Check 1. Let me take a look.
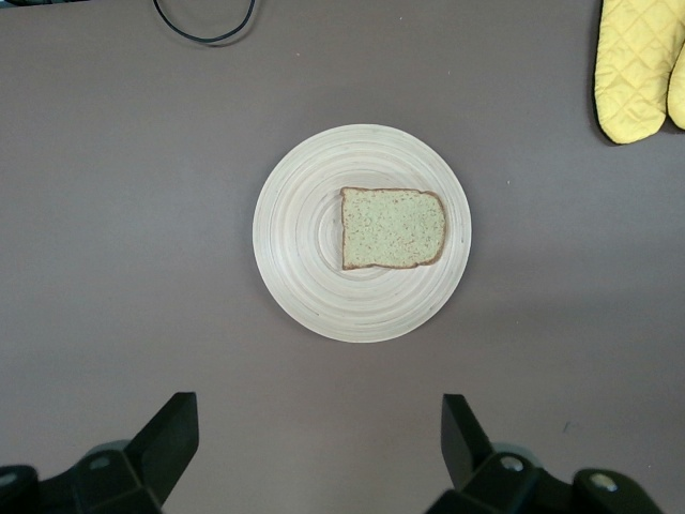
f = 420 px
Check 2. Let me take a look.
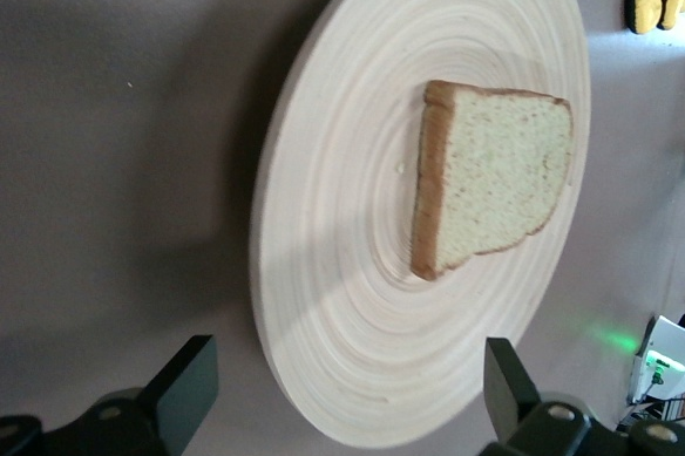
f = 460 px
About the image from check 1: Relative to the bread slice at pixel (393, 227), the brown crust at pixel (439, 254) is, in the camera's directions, 6.3 centimetres to the right, 3.7 centimetres down and 0.7 centimetres back.
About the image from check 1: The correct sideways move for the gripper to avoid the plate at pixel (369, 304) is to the left.
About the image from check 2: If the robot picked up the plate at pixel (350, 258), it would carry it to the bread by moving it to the right in the frame.
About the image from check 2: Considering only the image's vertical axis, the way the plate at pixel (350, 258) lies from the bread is down.
